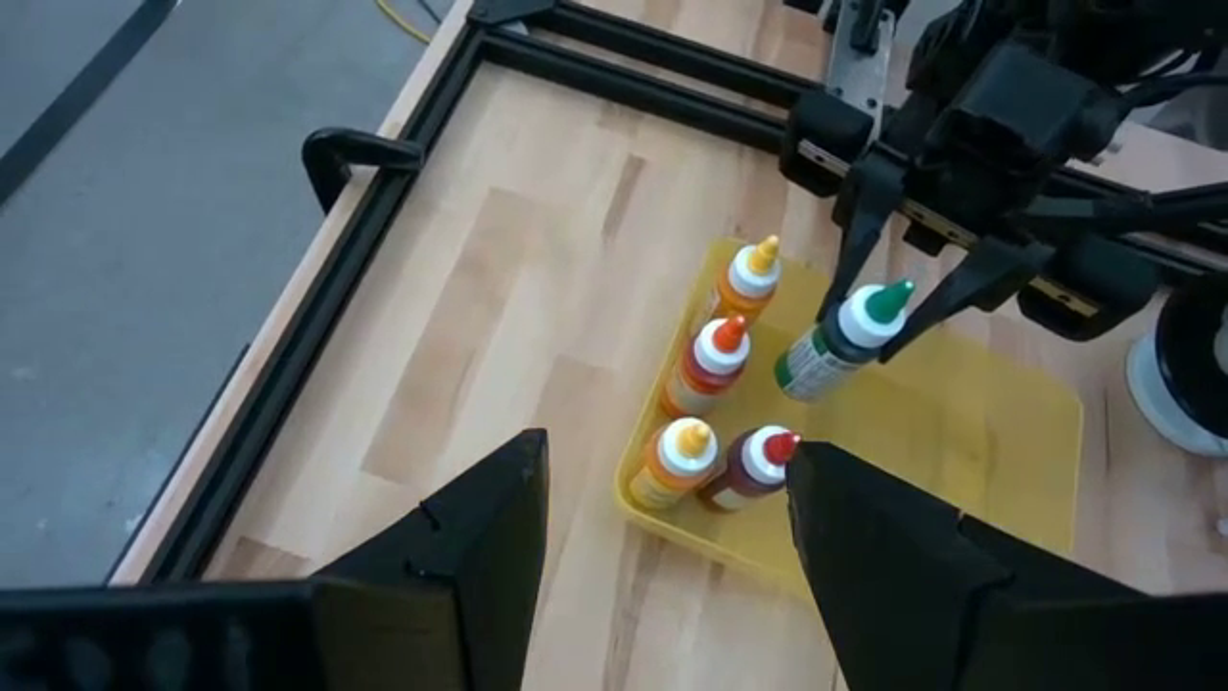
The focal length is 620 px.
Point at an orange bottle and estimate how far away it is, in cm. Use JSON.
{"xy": [710, 365], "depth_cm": 33.1}
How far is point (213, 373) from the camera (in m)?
1.217
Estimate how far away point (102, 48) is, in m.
1.474
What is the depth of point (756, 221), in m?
0.483
